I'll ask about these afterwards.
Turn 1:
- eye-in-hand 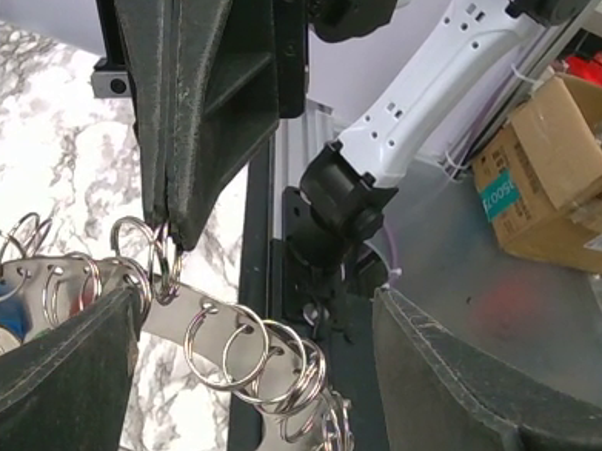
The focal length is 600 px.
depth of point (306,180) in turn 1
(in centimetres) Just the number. 61.4
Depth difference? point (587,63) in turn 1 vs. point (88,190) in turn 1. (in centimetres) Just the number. 78.2
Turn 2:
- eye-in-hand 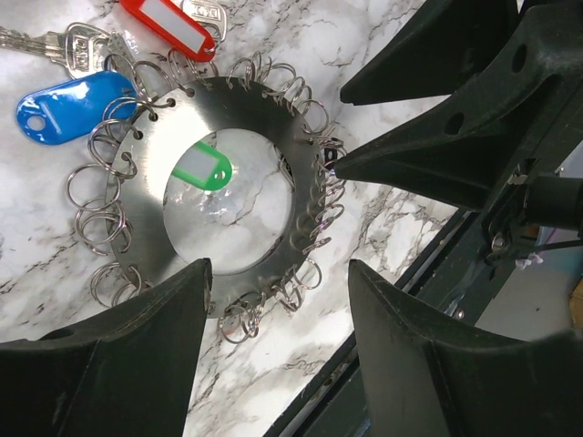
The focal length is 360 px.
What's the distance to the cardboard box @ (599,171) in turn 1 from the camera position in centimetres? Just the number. 72.3
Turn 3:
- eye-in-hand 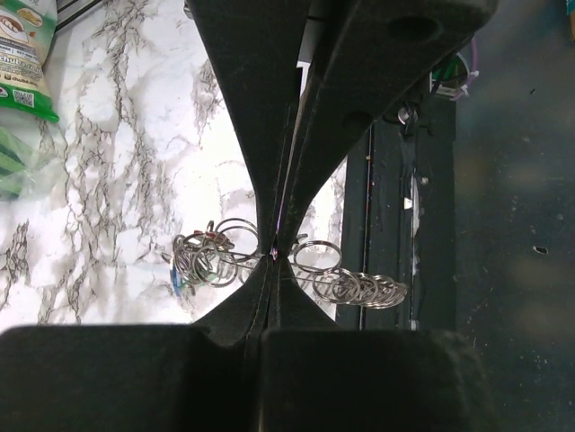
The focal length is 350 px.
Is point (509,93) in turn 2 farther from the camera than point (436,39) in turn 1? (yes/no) No
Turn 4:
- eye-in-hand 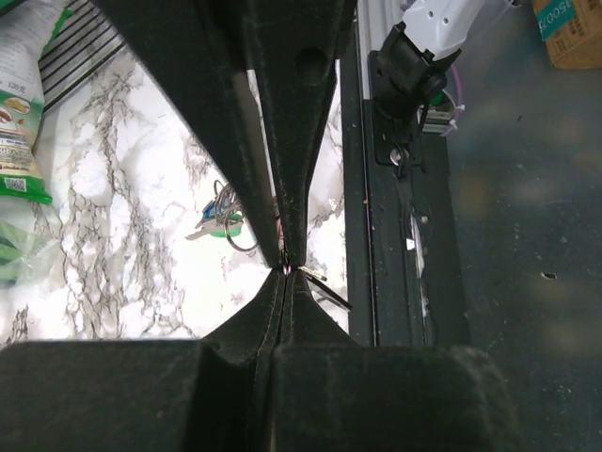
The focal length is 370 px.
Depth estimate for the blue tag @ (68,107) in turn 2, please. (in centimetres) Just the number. 15.3
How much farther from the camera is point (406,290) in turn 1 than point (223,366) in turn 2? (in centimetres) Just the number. 49.7
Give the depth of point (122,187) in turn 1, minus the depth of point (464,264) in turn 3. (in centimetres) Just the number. 16.4
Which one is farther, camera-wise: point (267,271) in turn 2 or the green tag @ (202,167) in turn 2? point (267,271) in turn 2
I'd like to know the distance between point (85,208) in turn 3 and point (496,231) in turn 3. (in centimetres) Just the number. 54.6
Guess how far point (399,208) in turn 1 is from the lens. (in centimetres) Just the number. 82.7
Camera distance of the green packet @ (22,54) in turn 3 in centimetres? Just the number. 38.0
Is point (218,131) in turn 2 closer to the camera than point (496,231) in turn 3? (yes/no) Yes
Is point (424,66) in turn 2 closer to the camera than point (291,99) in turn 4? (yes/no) No
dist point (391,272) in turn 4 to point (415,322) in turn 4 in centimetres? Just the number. 7.0
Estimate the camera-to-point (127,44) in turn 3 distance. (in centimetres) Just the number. 47.3
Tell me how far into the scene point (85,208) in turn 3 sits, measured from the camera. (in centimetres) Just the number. 41.9
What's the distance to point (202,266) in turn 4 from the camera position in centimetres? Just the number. 45.8
